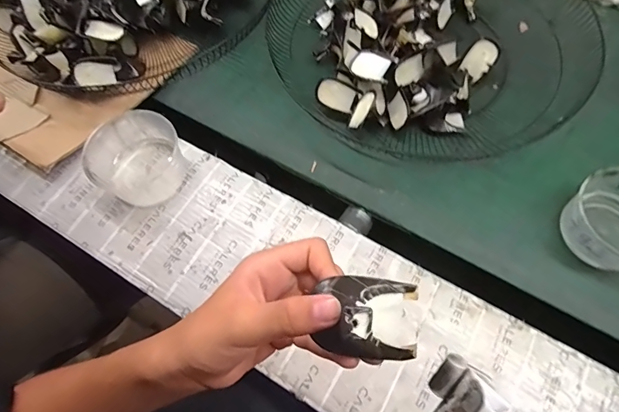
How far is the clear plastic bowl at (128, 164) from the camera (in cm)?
51.9
